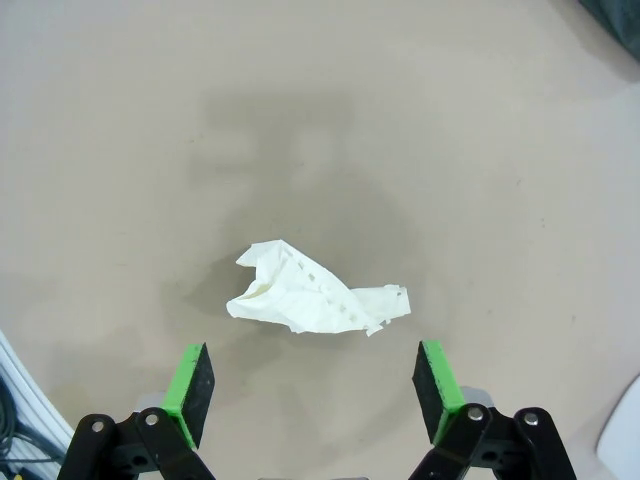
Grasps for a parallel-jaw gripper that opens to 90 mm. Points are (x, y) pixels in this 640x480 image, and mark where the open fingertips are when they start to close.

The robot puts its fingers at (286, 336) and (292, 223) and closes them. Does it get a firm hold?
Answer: Yes

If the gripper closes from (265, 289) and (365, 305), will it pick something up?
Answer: No

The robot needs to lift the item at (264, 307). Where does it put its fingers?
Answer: [[303, 337], [330, 248]]

